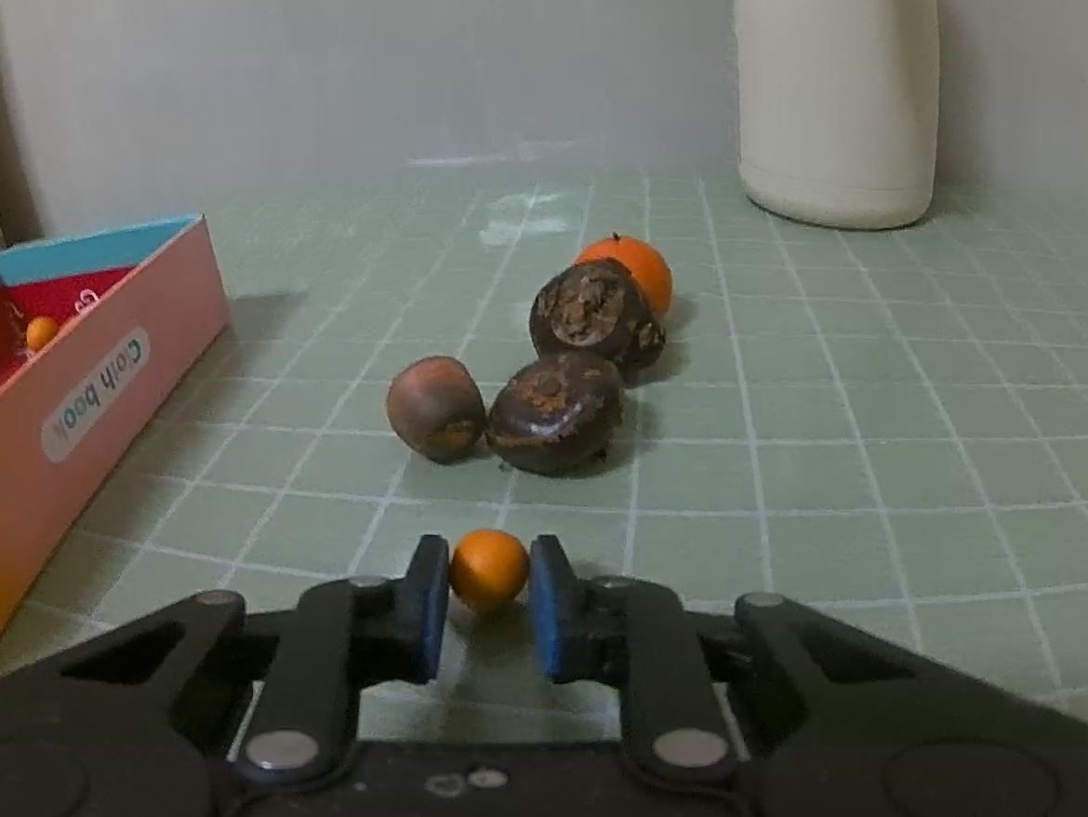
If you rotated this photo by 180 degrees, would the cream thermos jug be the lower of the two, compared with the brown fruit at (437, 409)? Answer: Yes.
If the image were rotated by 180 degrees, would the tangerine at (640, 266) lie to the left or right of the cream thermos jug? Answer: Right.
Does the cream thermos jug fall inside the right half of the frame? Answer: Yes.
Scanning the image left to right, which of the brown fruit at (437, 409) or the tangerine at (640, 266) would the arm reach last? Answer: The tangerine.
